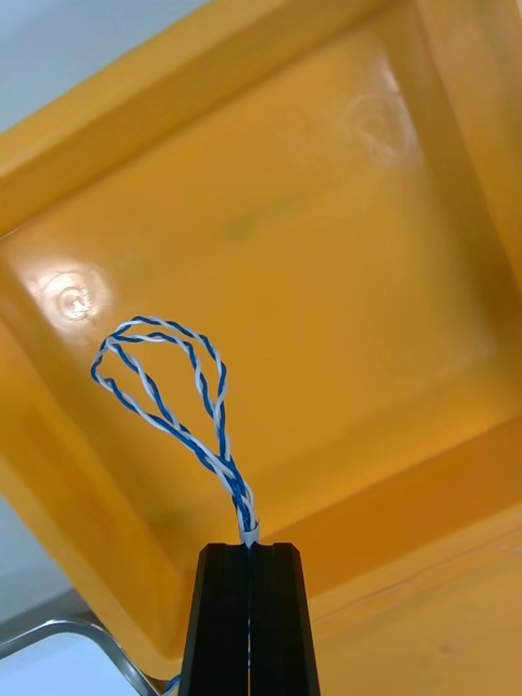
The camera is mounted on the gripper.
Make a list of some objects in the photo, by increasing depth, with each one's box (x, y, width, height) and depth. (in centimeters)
- yellow plastic bin: [0, 0, 522, 695], 25.7 cm
- metal tray: [0, 617, 161, 79], 29.7 cm

